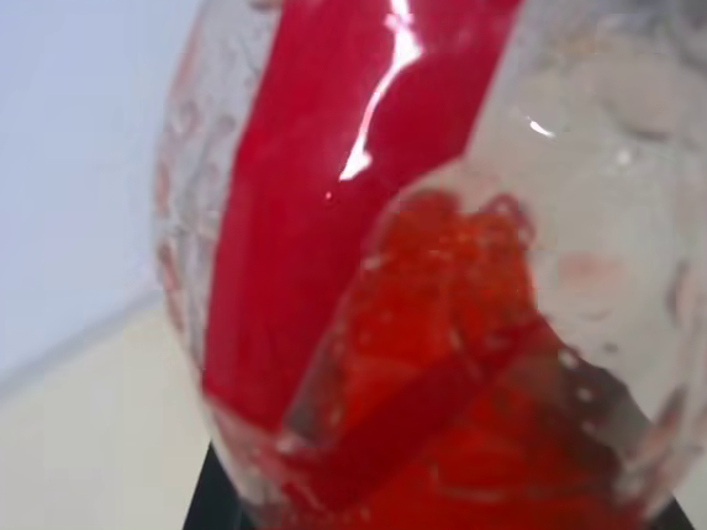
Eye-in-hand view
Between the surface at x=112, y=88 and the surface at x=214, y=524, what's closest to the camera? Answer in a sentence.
The surface at x=214, y=524 is the nearer one.

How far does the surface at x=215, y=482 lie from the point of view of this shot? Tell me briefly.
Estimated at 6.4 cm.

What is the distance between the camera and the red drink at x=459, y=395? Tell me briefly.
Roughly 7.7 cm.

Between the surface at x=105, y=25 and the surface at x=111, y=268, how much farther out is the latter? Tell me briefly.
by 6.9 cm

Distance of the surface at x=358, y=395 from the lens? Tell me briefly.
7.8 cm or so.

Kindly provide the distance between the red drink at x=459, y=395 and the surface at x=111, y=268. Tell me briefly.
Roughly 50.2 cm.

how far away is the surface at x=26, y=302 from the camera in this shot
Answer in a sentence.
It's 47.5 cm away.

